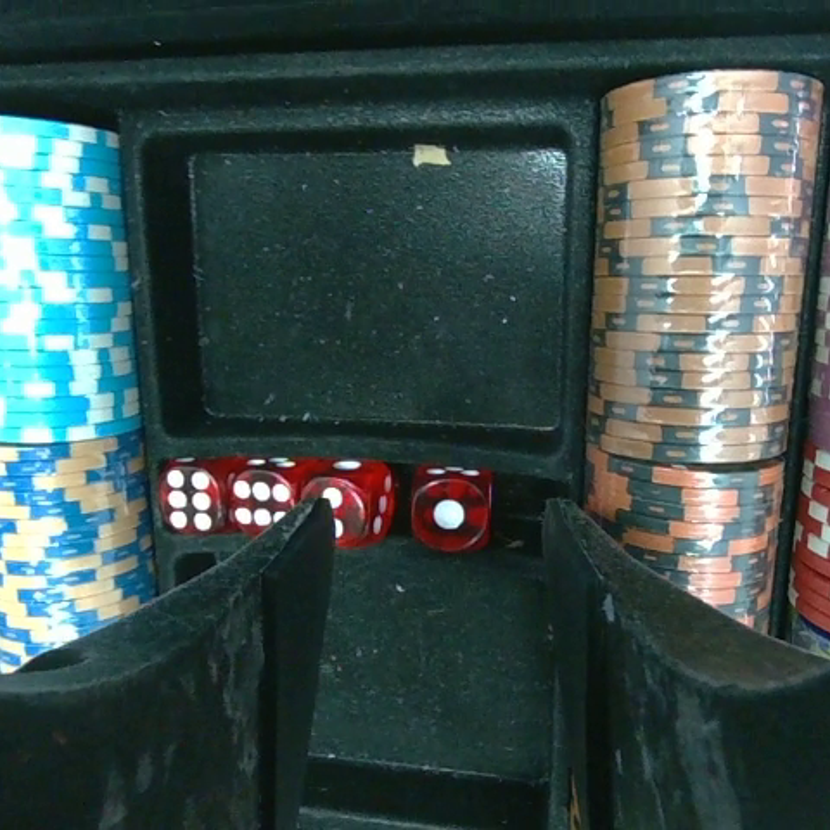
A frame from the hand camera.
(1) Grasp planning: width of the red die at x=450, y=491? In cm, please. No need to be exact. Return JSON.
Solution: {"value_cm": 2}
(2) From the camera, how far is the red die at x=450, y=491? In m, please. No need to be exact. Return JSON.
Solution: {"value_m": 0.17}
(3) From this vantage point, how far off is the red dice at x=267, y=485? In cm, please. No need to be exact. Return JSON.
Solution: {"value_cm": 17}
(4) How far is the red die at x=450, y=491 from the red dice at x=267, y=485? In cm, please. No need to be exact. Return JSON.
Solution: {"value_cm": 4}
